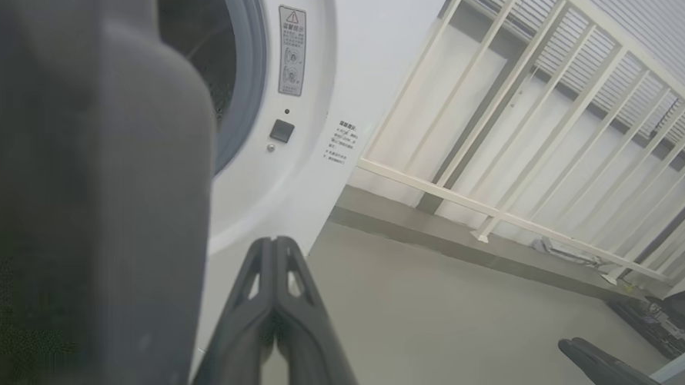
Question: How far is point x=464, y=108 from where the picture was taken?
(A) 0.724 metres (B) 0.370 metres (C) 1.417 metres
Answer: (C)

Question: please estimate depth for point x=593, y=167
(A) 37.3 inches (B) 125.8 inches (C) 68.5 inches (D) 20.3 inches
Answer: (C)

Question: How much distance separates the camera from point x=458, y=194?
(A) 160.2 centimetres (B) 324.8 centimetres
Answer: (A)

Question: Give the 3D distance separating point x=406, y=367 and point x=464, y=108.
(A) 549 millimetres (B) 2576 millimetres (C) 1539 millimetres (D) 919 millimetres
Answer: (D)

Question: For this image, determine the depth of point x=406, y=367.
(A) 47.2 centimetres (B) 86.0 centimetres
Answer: (B)

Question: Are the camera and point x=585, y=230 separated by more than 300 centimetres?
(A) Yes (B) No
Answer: (B)

